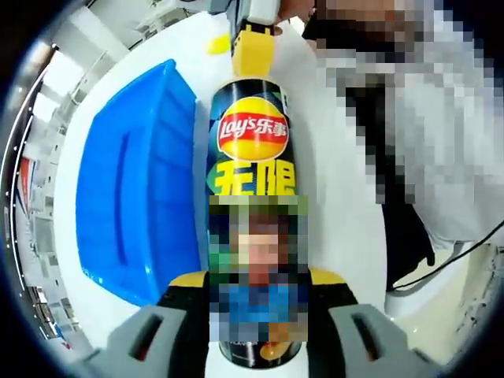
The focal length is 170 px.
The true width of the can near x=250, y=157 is 0.051 m.
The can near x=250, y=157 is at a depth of 0.087 m.
